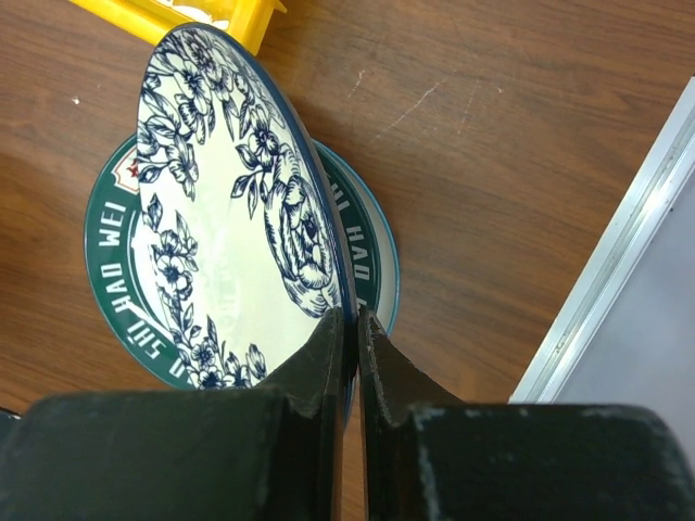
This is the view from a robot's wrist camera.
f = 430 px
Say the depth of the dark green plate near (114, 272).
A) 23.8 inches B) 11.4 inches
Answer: B
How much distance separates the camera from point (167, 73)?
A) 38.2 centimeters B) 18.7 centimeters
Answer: B
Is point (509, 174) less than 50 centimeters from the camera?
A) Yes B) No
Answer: A
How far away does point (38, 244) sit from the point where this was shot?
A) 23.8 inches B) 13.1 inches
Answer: B
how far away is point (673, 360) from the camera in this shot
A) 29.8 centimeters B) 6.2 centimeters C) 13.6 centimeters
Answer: A
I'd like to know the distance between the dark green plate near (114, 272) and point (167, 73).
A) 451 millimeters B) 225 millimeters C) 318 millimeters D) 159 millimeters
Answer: D
